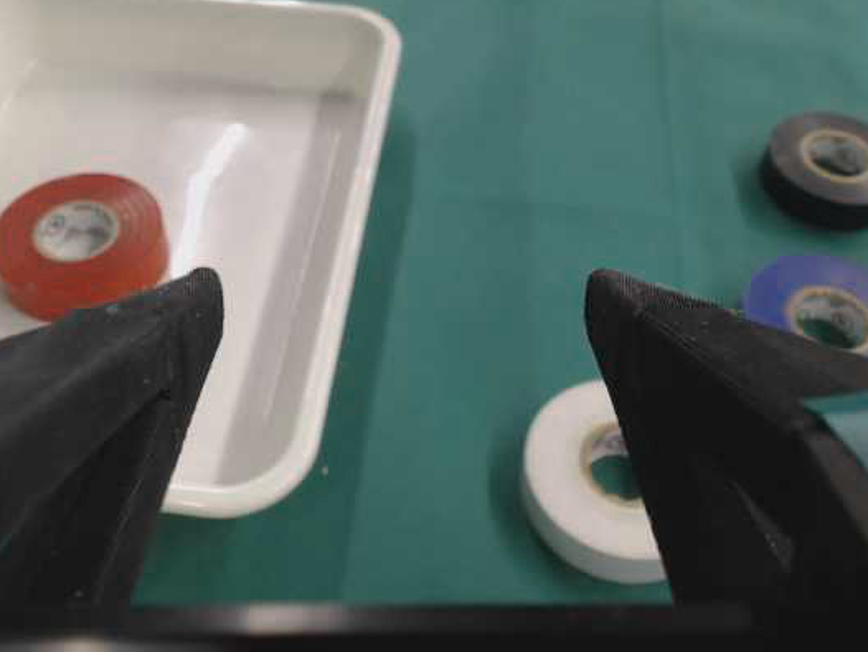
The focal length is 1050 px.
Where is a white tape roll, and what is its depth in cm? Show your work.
Pixel: (599, 529)
Edges: (551, 401), (608, 580)
Apparent size = √((608 - 551)² + (580 - 401)²) = 188 px
True size ≈ 6.9 cm
Distance = focal length · true size / apparent size = 1050 · 6.9 / 188 = 38.5 cm
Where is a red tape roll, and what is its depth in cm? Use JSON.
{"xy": [75, 243], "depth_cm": 45.2}
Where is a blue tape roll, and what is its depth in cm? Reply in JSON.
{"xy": [801, 296], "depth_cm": 44.6}
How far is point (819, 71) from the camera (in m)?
0.582
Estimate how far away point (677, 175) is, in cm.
52.2
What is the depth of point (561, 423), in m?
0.399
